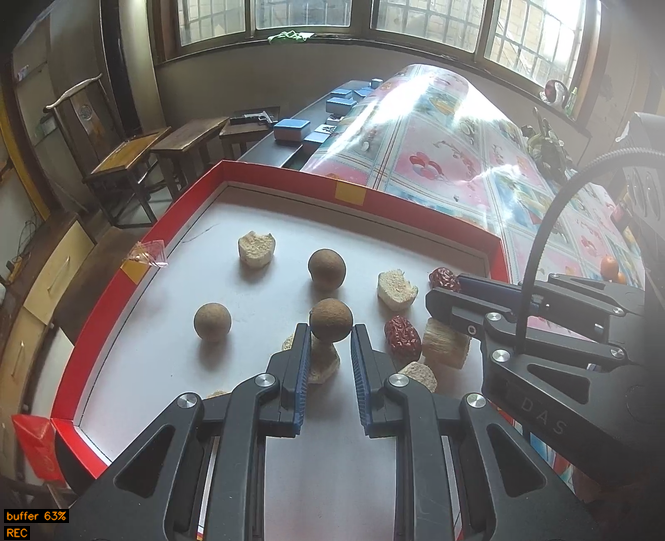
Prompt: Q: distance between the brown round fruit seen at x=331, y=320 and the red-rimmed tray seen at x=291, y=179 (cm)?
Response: 14.0 cm.

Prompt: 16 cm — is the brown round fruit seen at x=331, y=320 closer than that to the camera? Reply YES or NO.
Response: YES.

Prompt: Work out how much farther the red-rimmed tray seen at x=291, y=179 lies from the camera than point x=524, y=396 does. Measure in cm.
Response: 15.4 cm.

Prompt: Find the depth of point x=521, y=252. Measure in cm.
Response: 21.7 cm.

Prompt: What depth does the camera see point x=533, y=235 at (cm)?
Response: 23.5 cm.

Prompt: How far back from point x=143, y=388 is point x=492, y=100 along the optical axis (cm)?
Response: 74.6 cm.

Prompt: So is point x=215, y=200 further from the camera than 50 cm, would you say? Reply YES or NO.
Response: NO.

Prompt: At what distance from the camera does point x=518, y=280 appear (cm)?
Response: 19.5 cm.

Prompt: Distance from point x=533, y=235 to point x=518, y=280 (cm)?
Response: 9.6 cm.

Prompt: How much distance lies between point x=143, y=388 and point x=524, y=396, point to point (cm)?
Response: 19.0 cm.

